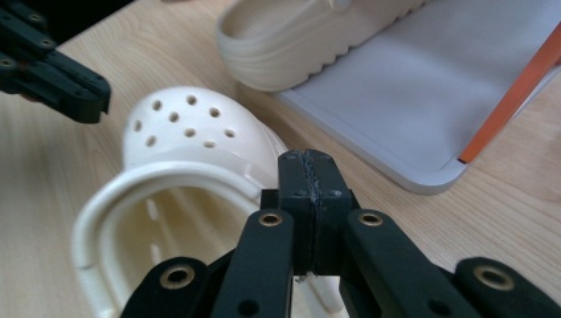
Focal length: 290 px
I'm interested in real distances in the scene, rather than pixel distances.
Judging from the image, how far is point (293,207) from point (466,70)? About 21.2 cm.
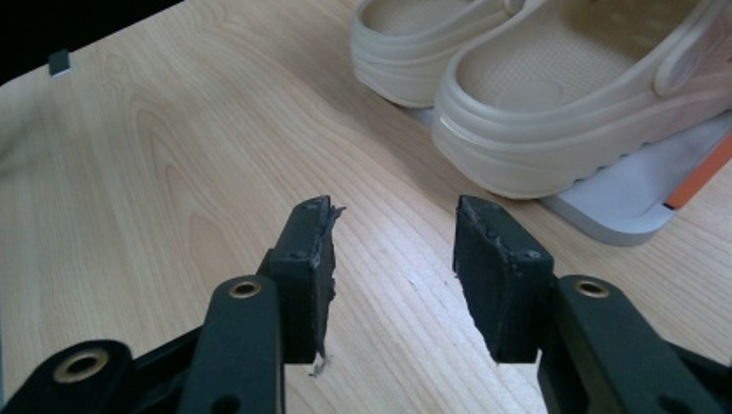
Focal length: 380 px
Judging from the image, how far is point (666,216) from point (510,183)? About 7.8 cm.
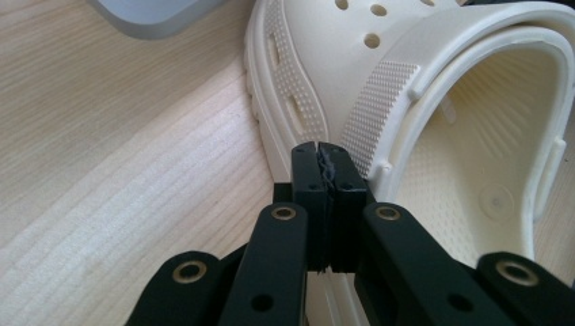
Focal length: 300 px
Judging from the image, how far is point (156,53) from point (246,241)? About 11.3 cm.
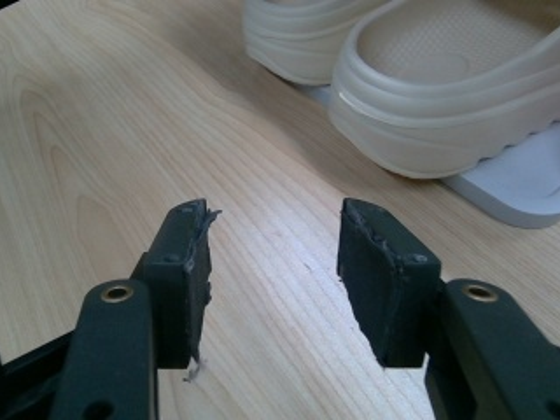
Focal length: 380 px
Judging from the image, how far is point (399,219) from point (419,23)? About 10.5 cm.
